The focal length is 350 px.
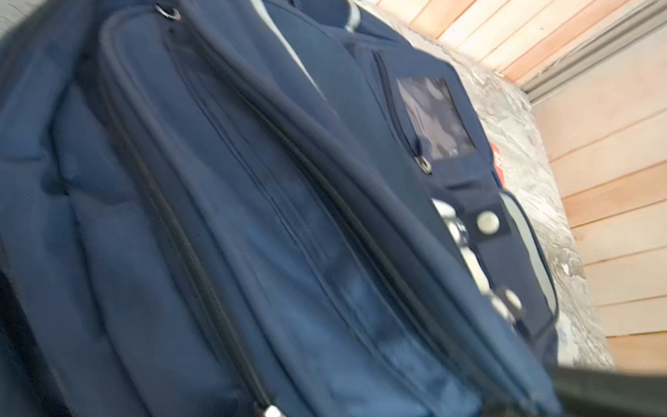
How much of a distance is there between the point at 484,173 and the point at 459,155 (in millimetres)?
32

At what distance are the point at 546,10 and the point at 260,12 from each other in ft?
1.999

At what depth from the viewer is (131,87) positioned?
121mm

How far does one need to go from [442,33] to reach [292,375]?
636 mm

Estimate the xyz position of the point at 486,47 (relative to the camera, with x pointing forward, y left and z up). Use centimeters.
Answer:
(68.3, -24.7, 24.7)

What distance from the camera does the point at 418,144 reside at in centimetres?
30.8

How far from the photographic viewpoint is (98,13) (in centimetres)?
14.3

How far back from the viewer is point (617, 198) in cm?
70.5

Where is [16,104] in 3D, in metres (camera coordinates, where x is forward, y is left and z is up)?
(0.114, 0.116, 0.036)

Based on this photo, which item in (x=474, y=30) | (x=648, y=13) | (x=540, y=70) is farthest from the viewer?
(x=540, y=70)

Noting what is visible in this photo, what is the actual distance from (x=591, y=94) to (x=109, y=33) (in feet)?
2.729

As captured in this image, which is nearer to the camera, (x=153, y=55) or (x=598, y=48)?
(x=153, y=55)

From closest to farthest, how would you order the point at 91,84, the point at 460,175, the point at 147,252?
the point at 147,252 < the point at 91,84 < the point at 460,175

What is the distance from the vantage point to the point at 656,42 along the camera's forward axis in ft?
2.295

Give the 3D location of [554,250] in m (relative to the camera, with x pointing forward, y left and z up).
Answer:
(0.600, -0.330, -0.066)

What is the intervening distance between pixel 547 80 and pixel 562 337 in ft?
1.555

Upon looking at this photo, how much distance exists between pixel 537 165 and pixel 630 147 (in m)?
0.161

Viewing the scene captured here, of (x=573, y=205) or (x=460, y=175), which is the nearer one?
(x=460, y=175)

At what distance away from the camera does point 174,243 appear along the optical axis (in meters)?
0.108

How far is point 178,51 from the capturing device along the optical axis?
14.3 centimetres

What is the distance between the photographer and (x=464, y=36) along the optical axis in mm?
650

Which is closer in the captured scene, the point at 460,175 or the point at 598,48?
the point at 460,175

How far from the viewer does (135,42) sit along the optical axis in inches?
5.40
